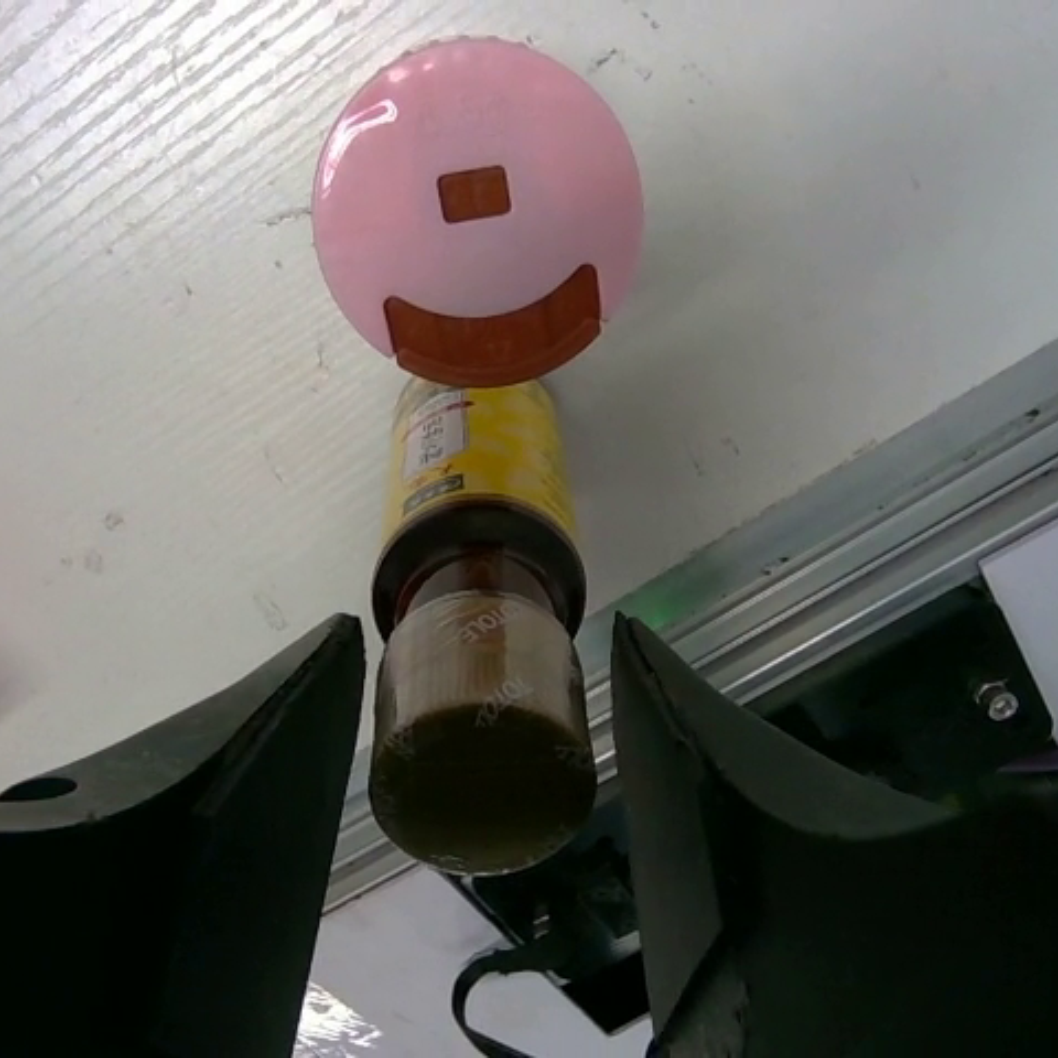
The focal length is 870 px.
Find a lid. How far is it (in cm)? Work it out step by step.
Position in the image: (474, 199)
Edge pixels: (314, 211), (642, 211)
Size in the image = 642 - 314 = 328 px
Real size: about 4.6 cm
Depth = focal length * real size / size in the image = 870 * 4.6 / 328 = 12.2 cm
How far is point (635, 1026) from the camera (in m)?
0.355
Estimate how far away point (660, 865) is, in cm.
9.6
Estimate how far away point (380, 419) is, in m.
0.240
